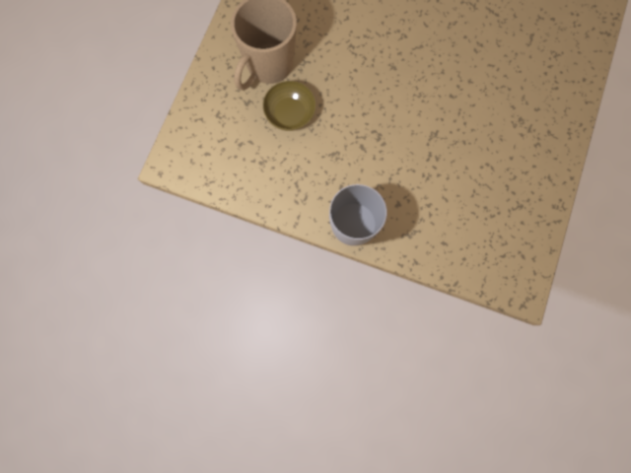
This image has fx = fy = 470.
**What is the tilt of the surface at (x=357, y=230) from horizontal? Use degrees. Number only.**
0

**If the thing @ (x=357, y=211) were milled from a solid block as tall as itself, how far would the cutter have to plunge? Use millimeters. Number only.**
74

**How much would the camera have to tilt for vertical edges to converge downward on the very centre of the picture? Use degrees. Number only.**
12

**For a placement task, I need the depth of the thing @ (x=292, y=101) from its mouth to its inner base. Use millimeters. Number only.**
22

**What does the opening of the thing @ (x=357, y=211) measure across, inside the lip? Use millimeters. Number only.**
74

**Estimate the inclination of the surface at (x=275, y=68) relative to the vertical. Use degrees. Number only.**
6

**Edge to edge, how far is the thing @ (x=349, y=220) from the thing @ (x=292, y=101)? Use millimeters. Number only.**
130

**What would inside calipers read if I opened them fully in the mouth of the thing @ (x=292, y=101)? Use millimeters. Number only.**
79

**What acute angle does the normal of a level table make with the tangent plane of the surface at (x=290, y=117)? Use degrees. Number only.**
90

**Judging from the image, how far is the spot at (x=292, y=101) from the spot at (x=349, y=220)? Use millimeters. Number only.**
214

